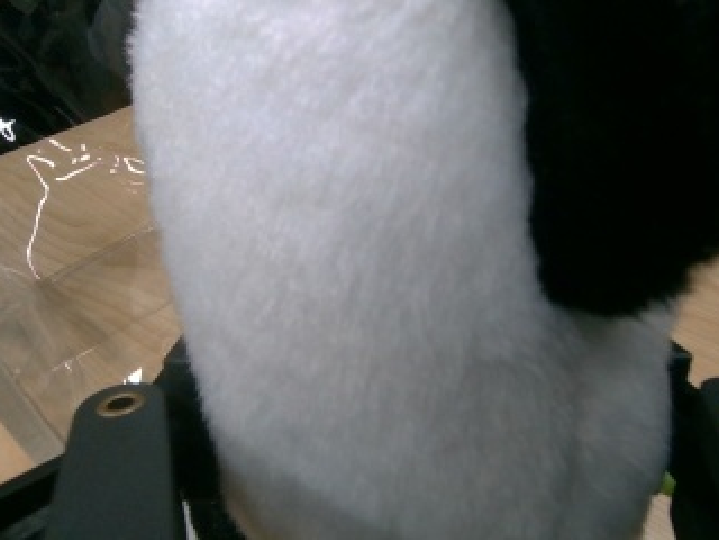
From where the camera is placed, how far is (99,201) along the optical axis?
1.461 feet

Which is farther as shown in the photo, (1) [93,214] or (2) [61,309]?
(1) [93,214]

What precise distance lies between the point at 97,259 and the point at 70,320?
2.58 inches

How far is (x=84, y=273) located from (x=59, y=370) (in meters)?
0.094

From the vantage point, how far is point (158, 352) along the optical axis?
0.301 meters

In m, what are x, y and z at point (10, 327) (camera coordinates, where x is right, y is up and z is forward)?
(-0.233, -0.038, 0.326)

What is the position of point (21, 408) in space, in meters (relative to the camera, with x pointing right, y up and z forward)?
(-0.131, -0.054, 0.189)

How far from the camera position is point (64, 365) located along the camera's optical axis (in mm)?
298

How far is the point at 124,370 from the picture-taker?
291 millimetres

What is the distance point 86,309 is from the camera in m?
0.335

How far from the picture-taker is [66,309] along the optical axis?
33.7cm

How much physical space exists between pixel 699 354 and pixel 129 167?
1.630ft

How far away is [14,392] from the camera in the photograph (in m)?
0.185

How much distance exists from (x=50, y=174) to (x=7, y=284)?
0.176 metres

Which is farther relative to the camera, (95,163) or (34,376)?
(95,163)

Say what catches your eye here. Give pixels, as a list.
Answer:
- white fur [394,259]

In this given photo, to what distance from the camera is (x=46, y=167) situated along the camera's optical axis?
503 millimetres

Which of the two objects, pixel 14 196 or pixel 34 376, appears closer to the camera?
pixel 34 376
